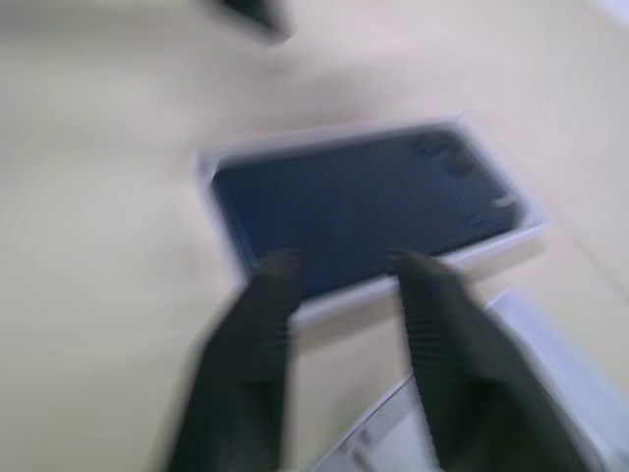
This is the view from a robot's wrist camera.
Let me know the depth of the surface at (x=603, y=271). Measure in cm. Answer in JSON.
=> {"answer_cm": 22.4}
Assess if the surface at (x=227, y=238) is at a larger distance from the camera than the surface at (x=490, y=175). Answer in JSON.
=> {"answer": false}
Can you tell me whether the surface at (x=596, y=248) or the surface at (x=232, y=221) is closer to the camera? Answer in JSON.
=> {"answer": "surface at (x=232, y=221)"}
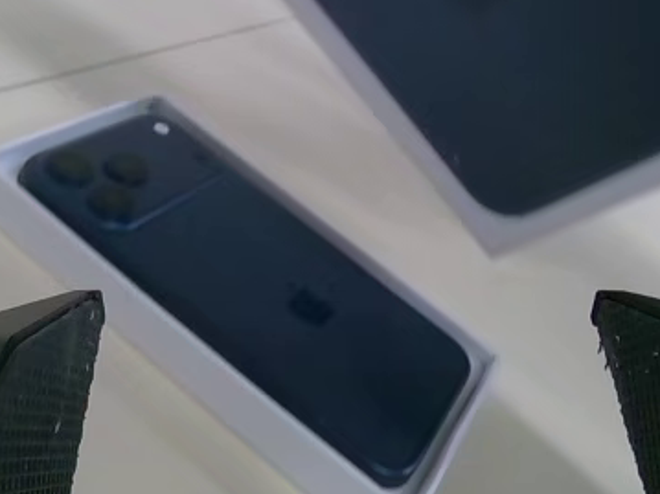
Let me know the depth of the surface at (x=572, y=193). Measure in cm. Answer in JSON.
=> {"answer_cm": 16.0}
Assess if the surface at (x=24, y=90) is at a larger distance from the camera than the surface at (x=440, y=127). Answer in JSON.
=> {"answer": true}
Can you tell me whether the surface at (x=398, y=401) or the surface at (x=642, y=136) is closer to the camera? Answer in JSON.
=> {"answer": "surface at (x=642, y=136)"}
